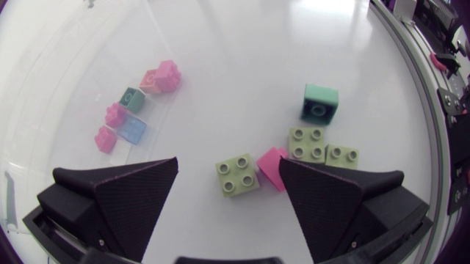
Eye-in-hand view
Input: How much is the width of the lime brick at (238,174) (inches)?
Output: 1.2
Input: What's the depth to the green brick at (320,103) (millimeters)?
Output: 124
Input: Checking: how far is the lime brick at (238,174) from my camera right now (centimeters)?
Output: 13.1
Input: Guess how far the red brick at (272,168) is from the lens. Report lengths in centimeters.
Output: 10.8
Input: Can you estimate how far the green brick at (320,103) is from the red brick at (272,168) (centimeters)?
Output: 6.9
